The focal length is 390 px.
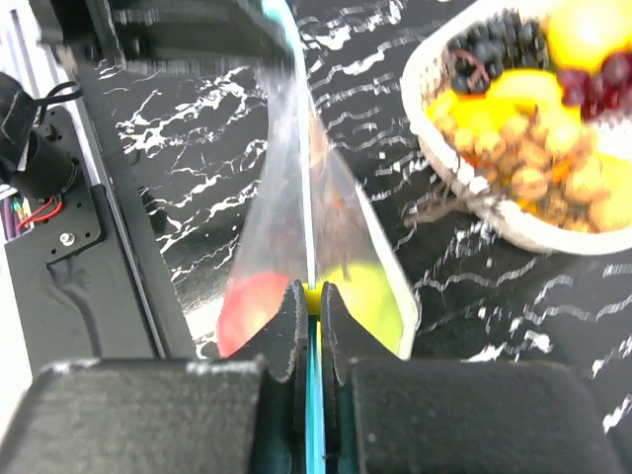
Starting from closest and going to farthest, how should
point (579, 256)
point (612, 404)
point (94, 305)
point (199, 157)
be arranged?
1. point (612, 404)
2. point (579, 256)
3. point (94, 305)
4. point (199, 157)

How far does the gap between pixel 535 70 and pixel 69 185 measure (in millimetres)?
513

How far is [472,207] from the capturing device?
1.221 ft

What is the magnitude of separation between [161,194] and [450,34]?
13.28 inches

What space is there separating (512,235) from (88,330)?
41.8cm

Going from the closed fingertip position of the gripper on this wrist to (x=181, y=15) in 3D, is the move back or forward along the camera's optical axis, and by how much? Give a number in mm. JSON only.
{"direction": "forward", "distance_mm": 24}

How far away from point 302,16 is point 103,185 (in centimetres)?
32.3

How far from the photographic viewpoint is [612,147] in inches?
15.26

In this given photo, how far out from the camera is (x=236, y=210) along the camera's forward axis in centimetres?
41.5

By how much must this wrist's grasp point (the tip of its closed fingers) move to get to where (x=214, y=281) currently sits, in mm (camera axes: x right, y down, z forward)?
(-105, 22, 243)

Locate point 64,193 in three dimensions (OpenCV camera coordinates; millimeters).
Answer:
(-285, -54, 427)

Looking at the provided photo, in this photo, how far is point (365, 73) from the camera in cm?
45.3

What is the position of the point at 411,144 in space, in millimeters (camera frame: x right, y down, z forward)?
(99, -104, 418)

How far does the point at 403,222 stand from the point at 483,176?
104mm

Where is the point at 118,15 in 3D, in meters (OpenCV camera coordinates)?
(-0.089, -0.099, 0.168)

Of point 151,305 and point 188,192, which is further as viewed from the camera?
point 188,192

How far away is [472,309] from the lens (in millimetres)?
357

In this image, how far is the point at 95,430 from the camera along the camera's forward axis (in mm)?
30

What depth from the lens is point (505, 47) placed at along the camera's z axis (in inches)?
14.18

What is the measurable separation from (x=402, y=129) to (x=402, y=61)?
0.094 metres

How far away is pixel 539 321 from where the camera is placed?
34.8cm

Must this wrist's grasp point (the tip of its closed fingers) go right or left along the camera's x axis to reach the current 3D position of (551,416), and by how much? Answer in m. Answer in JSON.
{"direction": "right", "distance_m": 0.020}

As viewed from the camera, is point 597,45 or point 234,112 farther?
point 234,112

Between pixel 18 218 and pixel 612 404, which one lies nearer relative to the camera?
pixel 612 404

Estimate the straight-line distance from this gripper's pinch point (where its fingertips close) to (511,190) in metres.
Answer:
0.202

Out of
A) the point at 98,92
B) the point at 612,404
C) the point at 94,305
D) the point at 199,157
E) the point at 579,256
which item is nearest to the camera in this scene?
the point at 612,404

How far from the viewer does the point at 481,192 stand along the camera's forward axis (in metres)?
0.301
